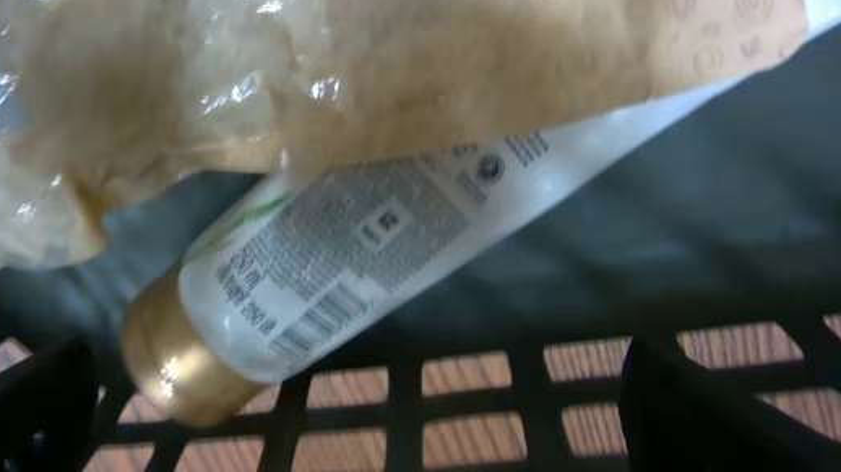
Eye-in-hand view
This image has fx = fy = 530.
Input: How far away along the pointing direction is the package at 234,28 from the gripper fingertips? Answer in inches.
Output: Looks like 2 in.
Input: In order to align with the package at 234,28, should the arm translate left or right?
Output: Hmm, left.
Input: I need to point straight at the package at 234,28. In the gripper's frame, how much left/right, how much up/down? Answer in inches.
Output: Move 1 in to the left and 2 in up.
